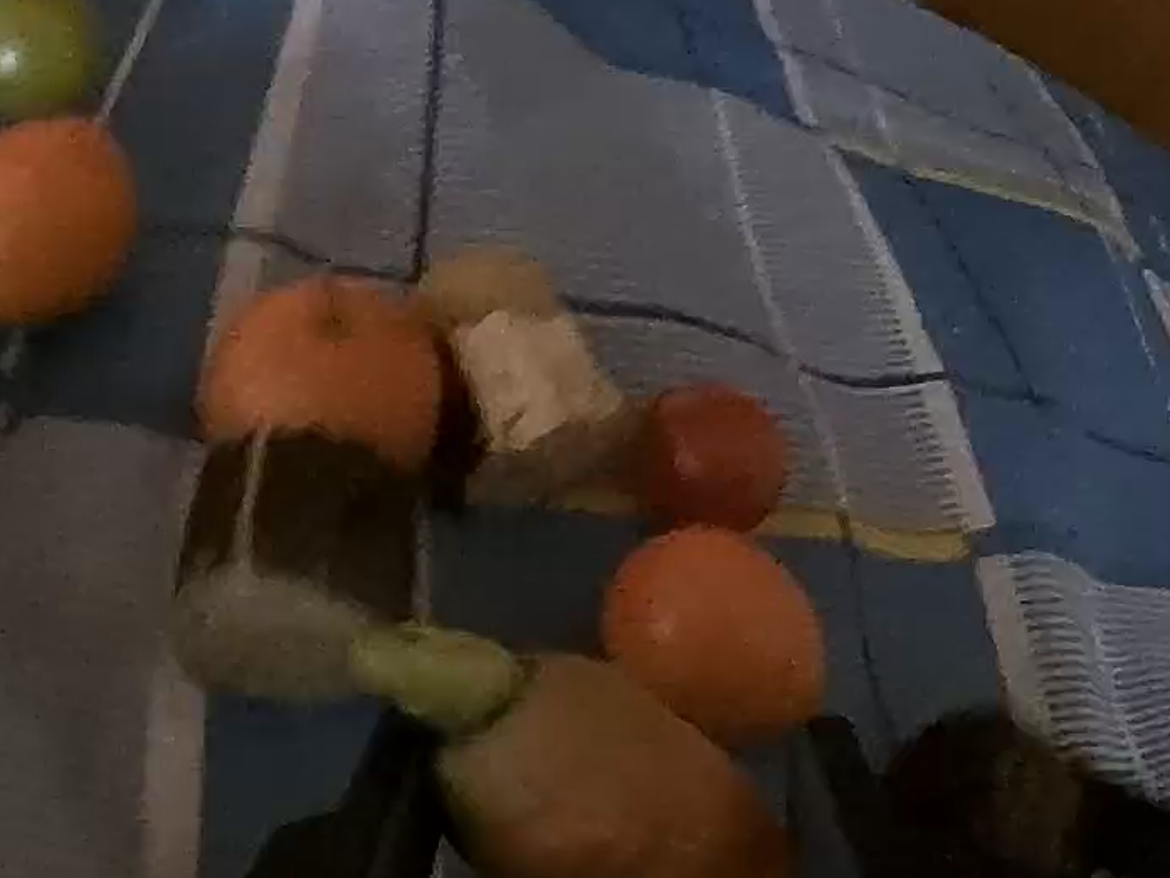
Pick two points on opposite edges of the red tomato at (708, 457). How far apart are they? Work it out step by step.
Real size ~ 3.0 cm
Endpoints: (635, 453), (790, 462)
Apparent size = sqrt((790 - 635)**2 + (462 - 453)**2) = 155 px
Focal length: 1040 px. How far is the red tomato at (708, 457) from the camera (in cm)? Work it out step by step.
Distance = focal length * real size / apparent size = 1040 * 3.0 / 155 = 20.1 cm
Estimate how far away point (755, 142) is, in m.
0.30
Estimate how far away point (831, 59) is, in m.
0.36
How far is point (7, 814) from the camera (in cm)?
11.6
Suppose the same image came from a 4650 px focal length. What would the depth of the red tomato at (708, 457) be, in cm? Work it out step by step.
Distance = focal length * real size / apparent size = 4650 * 3.0 / 155 = 90.0 cm
